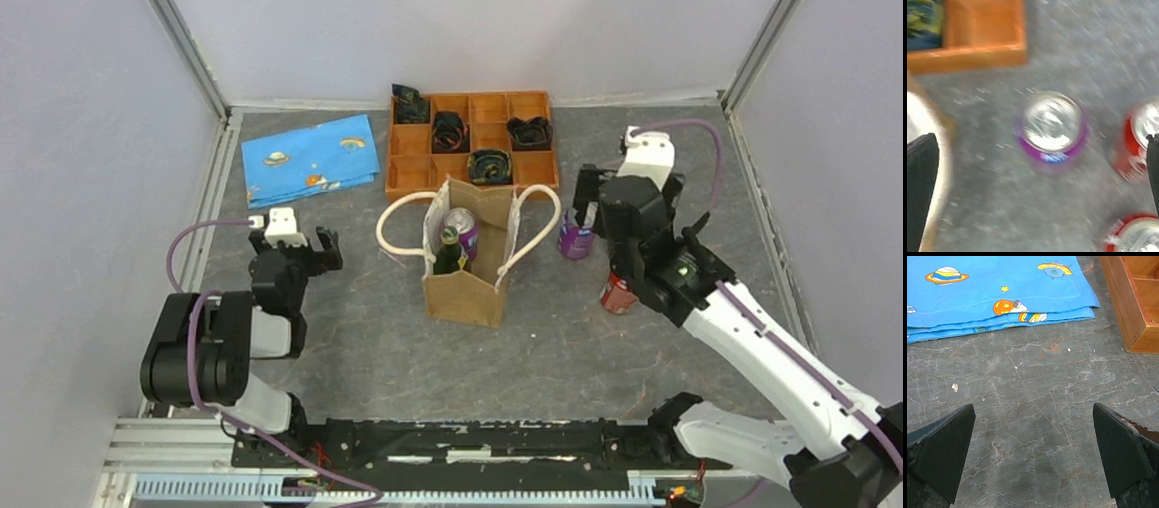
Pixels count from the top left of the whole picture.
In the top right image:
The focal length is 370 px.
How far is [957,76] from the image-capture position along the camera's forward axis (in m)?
0.459

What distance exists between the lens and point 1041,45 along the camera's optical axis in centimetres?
46.5

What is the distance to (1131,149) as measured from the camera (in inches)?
12.48

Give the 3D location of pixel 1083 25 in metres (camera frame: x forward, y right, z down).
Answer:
(0.470, 0.066, -0.131)

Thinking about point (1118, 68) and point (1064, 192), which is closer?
point (1064, 192)

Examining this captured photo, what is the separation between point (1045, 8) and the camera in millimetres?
480

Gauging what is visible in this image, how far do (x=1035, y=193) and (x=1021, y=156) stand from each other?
4.5 cm

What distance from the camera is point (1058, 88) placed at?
447 millimetres

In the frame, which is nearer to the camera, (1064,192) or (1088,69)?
(1064,192)

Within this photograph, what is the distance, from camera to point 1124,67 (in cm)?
45.0

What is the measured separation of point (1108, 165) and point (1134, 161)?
3.55 inches

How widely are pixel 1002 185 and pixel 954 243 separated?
7.9 cm

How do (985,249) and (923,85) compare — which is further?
(923,85)

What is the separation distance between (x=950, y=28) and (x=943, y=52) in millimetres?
38

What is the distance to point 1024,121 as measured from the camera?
1.051 ft

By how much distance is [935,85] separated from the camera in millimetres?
458

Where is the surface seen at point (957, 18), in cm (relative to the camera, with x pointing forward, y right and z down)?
(46.2, -9.6, -13.7)

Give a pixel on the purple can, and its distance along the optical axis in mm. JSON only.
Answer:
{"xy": [1050, 130], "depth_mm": 316}
